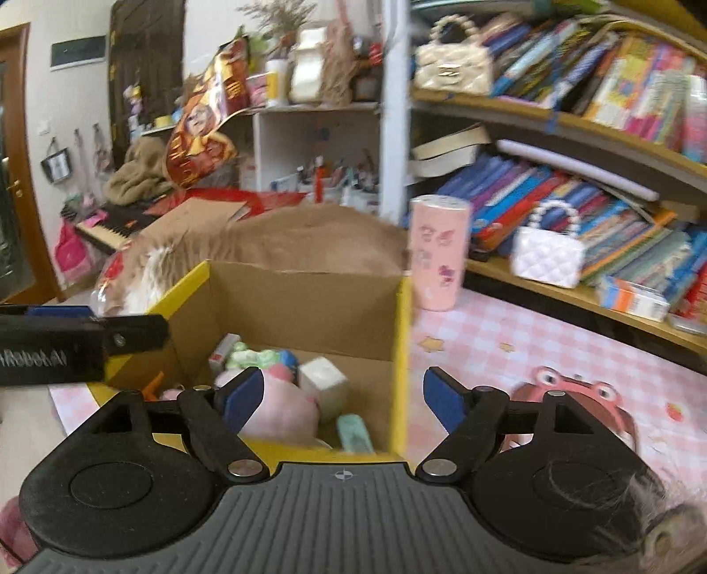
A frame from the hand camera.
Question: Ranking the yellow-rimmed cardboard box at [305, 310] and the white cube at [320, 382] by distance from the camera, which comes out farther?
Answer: the yellow-rimmed cardboard box

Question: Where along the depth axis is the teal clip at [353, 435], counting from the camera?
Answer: 27.2cm

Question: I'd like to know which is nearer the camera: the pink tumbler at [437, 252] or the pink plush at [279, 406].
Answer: the pink plush

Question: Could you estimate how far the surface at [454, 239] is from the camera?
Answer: 42.6cm

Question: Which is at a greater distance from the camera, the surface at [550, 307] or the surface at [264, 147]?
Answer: the surface at [264, 147]

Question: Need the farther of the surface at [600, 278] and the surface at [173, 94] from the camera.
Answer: the surface at [173, 94]

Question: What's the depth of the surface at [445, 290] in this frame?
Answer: 46.4cm

